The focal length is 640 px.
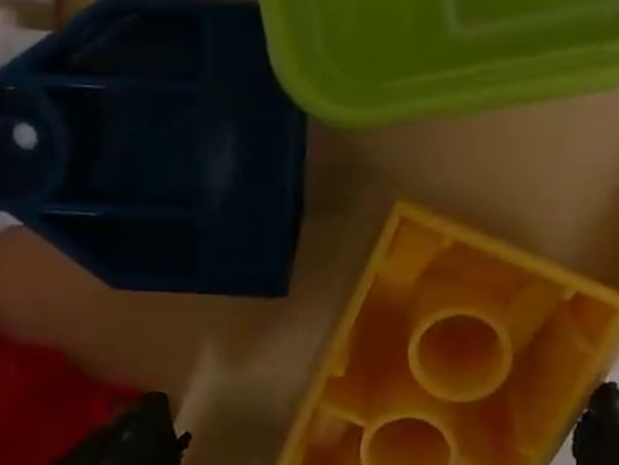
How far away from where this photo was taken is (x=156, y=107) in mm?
73

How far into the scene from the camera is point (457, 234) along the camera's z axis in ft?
0.264

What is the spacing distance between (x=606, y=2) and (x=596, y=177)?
34 mm

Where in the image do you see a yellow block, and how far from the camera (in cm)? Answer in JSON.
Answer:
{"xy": [411, 447], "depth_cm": 8.9}

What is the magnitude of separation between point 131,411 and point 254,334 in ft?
0.092

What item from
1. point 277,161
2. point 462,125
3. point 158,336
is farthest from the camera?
point 158,336

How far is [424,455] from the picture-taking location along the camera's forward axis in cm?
8.8

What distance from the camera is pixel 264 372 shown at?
112mm

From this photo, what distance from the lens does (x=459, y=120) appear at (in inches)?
3.66

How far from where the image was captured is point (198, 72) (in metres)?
0.072

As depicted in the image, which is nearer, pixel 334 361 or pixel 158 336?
pixel 334 361

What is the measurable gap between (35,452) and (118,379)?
0.073ft

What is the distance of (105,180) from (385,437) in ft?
0.164

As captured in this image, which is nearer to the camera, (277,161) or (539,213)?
(277,161)

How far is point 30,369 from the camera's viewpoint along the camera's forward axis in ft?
0.362

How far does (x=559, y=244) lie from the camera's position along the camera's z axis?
0.314ft

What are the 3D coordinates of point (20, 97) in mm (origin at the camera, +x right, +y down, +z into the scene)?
(-31, -15, 72)

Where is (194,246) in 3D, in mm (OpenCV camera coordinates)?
(-13, 2, 77)
